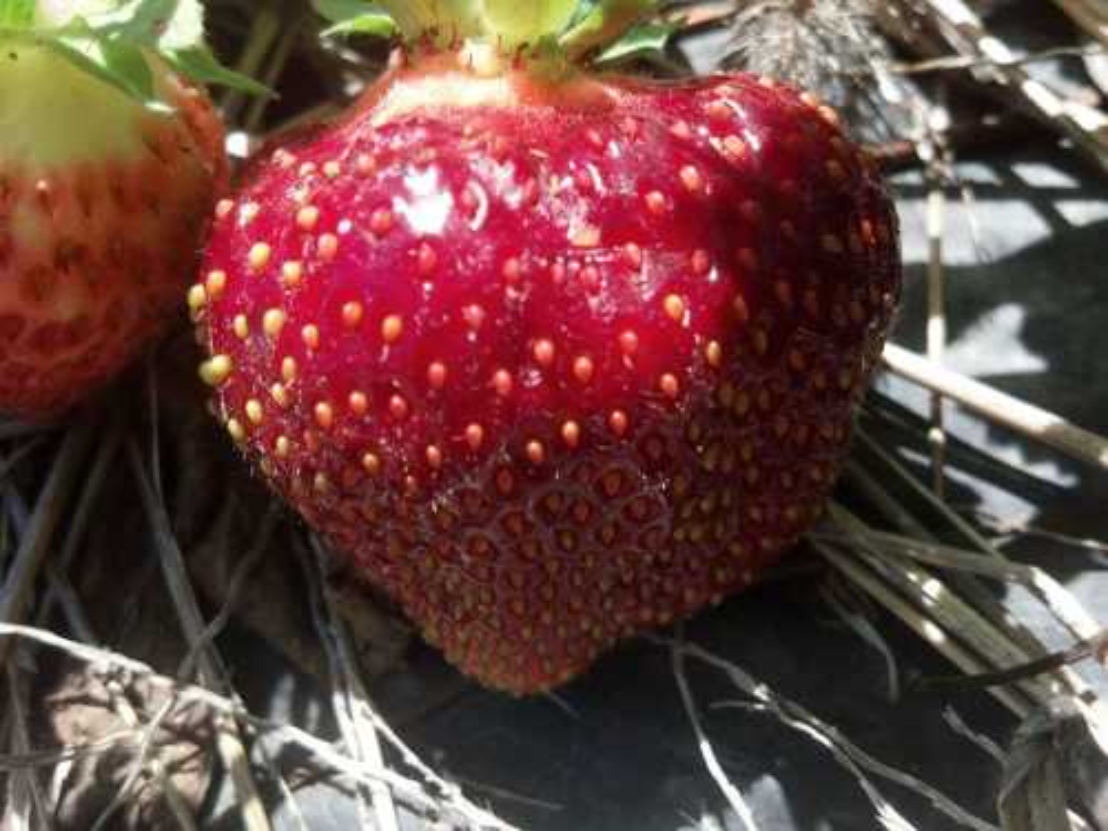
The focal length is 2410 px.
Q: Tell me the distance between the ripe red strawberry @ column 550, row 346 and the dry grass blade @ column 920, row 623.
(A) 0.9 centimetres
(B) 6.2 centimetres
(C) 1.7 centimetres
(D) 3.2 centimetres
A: D
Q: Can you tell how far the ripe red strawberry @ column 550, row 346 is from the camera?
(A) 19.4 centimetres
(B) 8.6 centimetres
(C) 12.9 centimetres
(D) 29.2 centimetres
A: C
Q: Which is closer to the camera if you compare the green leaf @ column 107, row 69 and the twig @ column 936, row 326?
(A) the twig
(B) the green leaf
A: B
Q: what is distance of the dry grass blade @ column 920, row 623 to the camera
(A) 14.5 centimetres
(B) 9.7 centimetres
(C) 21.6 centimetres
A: A
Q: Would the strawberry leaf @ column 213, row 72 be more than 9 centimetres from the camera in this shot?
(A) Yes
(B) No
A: A
